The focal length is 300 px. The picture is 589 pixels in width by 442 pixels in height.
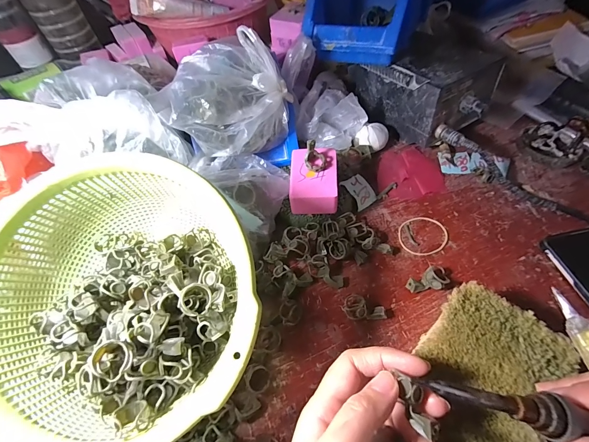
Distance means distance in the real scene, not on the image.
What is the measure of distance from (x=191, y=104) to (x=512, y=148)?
15.36 inches

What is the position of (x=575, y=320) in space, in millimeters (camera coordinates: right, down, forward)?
(171, 61, 181)

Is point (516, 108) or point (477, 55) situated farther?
point (516, 108)

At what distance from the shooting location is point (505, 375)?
20.3 cm

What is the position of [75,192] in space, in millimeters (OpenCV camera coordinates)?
(-170, -23, 231)

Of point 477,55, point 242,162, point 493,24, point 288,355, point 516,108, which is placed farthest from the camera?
point 493,24

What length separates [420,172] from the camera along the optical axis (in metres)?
0.37

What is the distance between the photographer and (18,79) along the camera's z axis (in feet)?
1.67

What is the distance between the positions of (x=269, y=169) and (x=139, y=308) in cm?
19.2

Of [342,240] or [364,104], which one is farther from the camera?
[364,104]

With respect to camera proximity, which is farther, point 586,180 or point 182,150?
point 586,180

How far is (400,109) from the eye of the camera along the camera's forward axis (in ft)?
1.25

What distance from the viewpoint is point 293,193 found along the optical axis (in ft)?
0.97

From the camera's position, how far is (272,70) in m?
0.32

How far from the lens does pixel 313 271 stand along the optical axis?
302 mm

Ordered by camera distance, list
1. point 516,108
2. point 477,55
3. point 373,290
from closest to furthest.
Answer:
point 373,290 → point 477,55 → point 516,108

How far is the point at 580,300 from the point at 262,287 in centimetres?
29.0

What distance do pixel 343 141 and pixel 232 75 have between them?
152 mm

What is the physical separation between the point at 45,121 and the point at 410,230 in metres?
0.37

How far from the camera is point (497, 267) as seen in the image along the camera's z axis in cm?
29.3

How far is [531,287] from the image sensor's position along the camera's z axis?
0.913ft

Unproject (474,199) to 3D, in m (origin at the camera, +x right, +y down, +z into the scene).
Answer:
(0.208, -0.025, 0.344)

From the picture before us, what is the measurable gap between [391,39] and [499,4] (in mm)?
272
